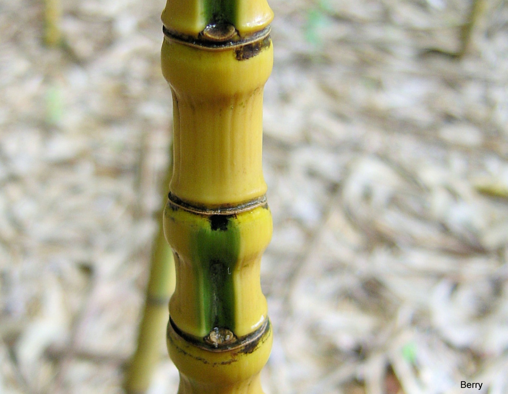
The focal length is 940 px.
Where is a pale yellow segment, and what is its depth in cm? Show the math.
Location: (216, 123)
Edge pixels: (212, 51), (221, 205)
Span in the image = √((221 - 212)² + (205 - 51)²) = 154 px
True span ≈ 4.8 cm
Depth = focal length × true span / span in the image = 940 × 4.8 / 154 = 29.3 cm
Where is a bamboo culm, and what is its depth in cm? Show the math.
Location: (154, 309)
Edge pixels: (139, 392), (172, 148)
Span in the image = √((172 - 139)² + (392 - 148)²) = 246 px
True span ≈ 12.3 cm
Depth = focal length × true span / span in the image = 940 × 12.3 / 246 = 47.0 cm
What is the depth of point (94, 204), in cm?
68.9
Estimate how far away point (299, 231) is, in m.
0.67
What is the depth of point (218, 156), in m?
0.29
